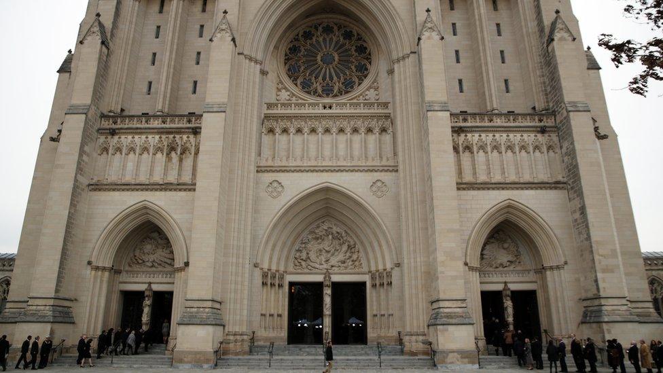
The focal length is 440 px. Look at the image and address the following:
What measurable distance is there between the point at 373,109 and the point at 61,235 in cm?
1422

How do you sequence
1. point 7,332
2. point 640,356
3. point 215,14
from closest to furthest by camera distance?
point 640,356, point 7,332, point 215,14

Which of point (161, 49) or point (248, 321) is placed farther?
point (161, 49)

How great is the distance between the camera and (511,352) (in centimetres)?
1672

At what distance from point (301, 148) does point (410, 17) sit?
803cm

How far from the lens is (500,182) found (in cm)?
1853

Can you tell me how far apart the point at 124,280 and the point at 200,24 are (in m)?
13.3

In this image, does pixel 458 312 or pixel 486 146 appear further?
pixel 486 146

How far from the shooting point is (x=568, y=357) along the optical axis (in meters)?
15.8

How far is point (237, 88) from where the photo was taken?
20.1 m

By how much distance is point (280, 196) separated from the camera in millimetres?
19750

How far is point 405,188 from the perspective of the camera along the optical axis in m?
19.0

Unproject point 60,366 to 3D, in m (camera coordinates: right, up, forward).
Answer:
(-9.25, -6.15, 15.20)

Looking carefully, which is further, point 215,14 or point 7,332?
point 215,14

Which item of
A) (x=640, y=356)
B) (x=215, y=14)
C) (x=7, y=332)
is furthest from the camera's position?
(x=215, y=14)

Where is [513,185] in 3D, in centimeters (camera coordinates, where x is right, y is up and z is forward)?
(760, 6, 1852)

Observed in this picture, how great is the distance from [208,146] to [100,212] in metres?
5.57

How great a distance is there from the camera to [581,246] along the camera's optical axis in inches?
678

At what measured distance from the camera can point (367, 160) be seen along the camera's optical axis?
20.2 meters

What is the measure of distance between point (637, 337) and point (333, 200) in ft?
40.8

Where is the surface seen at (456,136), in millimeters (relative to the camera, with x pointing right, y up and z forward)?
(5415, 2154, 19312)

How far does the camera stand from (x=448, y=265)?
16.0 meters

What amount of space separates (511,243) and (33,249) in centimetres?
2048
